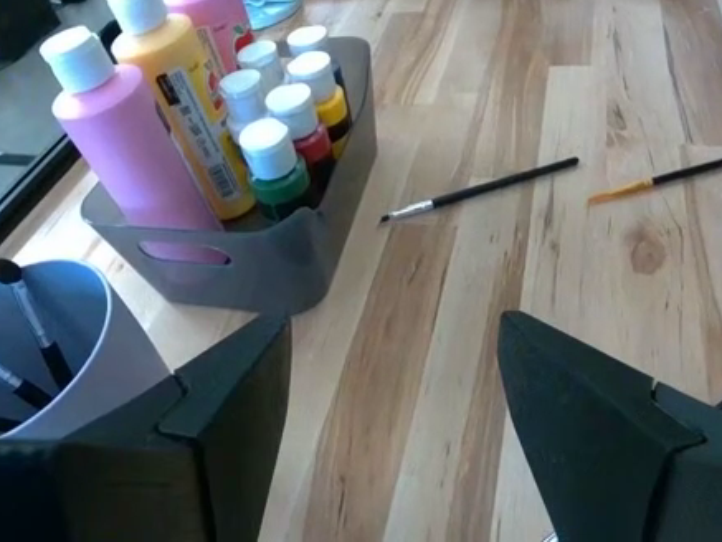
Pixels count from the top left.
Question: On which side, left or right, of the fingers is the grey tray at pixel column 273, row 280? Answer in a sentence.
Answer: Aligning the TCP with the grey tray at pixel column 273, row 280 requires a shift to the left.

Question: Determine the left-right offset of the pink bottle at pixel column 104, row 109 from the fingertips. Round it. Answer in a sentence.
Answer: Seen from the wrist camera, the pink bottle at pixel column 104, row 109 is offset from the fingertips by 5in left.

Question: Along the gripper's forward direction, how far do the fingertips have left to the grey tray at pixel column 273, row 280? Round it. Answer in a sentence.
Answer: Looking down the gripper's axis, the fingertips are behind the grey tray at pixel column 273, row 280 by 7in.

